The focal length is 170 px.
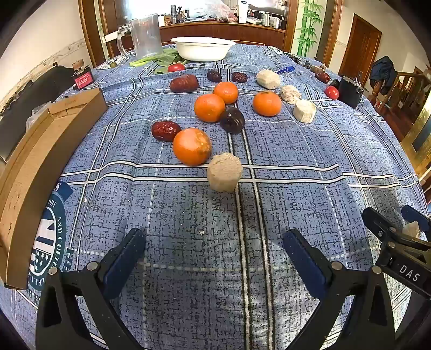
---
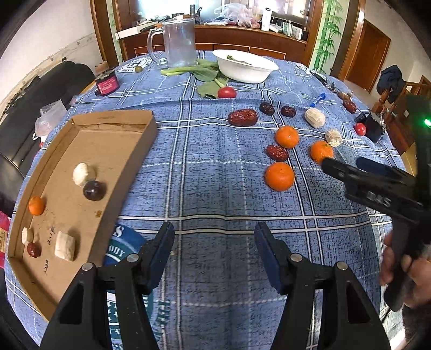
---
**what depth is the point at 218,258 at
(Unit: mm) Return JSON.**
{"answer_mm": 144}

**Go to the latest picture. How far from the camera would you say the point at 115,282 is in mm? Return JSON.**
{"answer_mm": 53}

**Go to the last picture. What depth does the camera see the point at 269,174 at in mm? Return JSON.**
{"answer_mm": 175}

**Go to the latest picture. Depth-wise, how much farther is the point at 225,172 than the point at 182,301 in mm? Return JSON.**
{"answer_mm": 77}

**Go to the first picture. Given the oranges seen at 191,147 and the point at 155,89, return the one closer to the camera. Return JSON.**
{"answer": "oranges seen at 191,147"}

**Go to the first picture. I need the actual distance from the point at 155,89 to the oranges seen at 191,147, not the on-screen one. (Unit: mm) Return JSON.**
{"answer_mm": 180}

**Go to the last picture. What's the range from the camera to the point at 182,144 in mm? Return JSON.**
{"answer_mm": 217}

